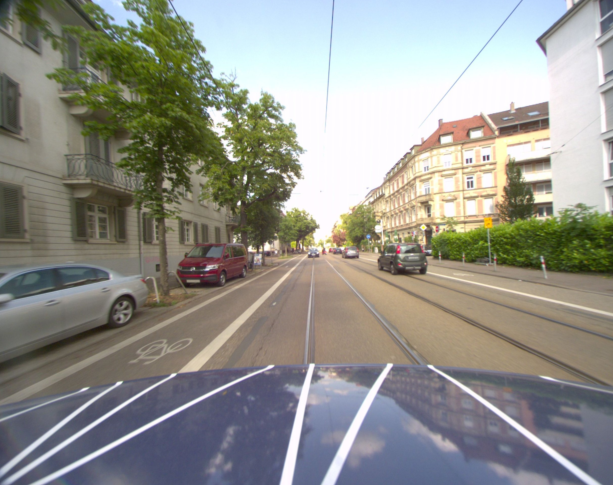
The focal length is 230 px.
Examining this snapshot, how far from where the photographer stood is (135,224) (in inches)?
490

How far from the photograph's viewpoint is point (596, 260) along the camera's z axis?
8.45 metres

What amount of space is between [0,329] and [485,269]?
17583 mm

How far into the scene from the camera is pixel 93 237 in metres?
10.4

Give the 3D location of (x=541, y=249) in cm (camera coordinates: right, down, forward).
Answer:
(1115, 33, 1056)

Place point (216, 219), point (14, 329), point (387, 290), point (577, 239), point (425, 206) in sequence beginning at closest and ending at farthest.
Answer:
point (14, 329), point (387, 290), point (577, 239), point (216, 219), point (425, 206)

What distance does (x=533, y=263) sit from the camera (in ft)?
36.0

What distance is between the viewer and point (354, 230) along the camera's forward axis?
54640 millimetres

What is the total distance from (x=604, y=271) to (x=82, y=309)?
15.6 meters

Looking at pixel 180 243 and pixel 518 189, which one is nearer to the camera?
pixel 180 243

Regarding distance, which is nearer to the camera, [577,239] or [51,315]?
[51,315]

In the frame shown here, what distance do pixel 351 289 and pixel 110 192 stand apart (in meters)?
10.6

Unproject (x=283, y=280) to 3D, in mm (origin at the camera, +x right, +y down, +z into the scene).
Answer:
(-1146, 2022, 12051)

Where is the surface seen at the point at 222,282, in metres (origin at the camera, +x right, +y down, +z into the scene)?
(-3.68, 1.77, 10.24)

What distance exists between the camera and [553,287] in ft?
25.9

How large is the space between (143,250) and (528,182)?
42.1 m

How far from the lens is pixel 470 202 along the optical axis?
32.2m

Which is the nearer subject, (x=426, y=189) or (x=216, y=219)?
(x=216, y=219)

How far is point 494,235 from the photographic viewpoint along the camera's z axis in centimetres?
1350

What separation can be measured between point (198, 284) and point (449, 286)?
973 centimetres

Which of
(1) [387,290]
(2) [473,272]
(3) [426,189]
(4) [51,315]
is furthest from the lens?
(3) [426,189]

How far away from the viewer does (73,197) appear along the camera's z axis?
9.33 metres

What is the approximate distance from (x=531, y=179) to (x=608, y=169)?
19852mm
